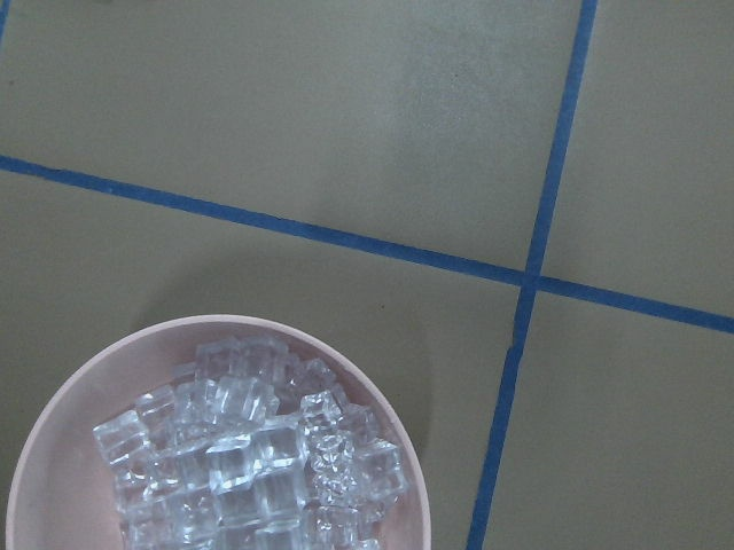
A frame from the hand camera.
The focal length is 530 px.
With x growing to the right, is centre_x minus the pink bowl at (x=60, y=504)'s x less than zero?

No.

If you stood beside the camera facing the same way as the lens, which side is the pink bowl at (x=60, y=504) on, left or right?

Left.

